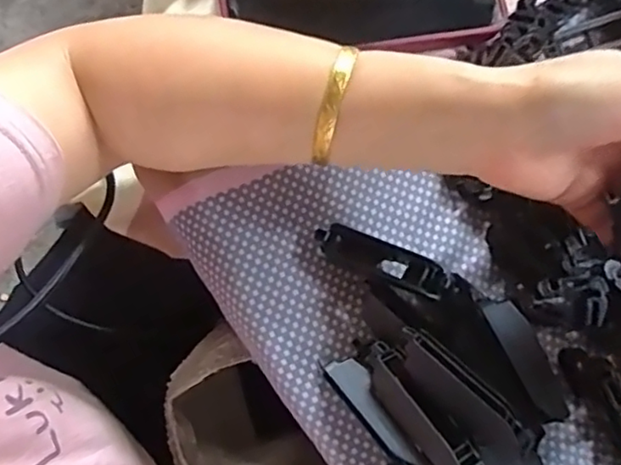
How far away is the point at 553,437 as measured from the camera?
334mm

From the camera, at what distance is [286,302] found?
0.34 metres

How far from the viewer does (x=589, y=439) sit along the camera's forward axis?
0.34 meters

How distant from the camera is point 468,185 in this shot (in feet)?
1.14

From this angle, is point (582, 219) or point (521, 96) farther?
point (582, 219)

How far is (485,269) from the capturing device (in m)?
0.35

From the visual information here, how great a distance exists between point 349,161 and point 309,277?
0.237ft

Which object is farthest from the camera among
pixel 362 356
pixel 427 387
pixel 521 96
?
pixel 362 356

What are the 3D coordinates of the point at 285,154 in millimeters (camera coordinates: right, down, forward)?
(-13, -38, 309)

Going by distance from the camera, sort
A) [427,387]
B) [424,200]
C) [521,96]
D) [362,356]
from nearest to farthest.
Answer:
1. [521,96]
2. [427,387]
3. [362,356]
4. [424,200]

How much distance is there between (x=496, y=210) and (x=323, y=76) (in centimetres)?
12.9

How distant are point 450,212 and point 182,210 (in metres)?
0.15

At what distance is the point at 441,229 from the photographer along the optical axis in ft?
1.16

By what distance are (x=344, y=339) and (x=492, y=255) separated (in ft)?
0.31

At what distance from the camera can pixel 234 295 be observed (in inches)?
13.29

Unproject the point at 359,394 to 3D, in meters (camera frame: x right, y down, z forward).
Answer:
(0.024, 0.080, 0.306)

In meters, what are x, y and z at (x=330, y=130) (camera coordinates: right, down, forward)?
(0.009, -0.047, 0.293)

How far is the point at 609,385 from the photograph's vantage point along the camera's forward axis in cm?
33.7

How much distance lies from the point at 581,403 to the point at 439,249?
4.30 inches

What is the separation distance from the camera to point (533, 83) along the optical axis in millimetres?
261

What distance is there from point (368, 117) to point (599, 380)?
0.617 ft

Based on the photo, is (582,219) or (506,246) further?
(506,246)

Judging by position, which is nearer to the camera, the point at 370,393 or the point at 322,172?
the point at 370,393
